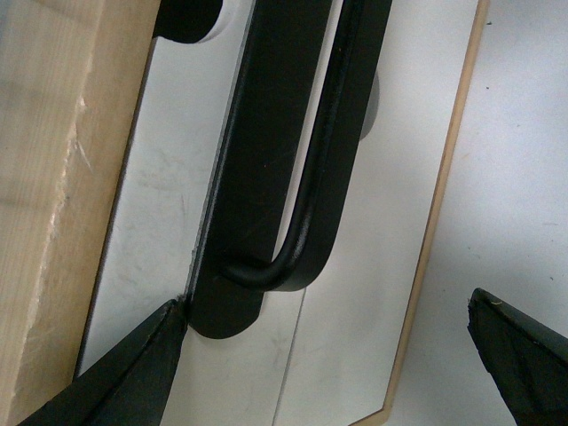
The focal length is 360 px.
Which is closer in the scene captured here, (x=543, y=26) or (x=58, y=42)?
(x=58, y=42)

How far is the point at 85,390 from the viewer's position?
0.067 metres

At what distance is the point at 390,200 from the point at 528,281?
0.092 metres

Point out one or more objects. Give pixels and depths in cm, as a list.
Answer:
- handle (304, 180): 8.7 cm

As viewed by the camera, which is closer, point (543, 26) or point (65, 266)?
point (65, 266)

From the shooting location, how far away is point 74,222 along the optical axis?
0.080m

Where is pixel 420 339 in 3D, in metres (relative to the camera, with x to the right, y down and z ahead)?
(0.088, 0.079, 0.228)

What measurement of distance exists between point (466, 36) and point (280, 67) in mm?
170

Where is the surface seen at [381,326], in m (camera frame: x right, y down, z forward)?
(0.055, 0.061, 0.199)

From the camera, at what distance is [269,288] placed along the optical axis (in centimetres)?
9.3

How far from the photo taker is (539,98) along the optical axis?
0.205 m

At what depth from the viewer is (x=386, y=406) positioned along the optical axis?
22.6cm

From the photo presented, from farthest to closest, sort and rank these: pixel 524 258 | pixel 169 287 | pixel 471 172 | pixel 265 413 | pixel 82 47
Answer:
pixel 471 172
pixel 524 258
pixel 265 413
pixel 169 287
pixel 82 47

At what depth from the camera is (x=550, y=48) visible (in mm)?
205

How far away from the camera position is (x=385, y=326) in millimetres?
203

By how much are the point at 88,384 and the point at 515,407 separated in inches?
3.77

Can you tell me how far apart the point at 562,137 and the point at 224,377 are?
21.3 cm

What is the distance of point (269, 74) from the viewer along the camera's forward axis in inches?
4.12
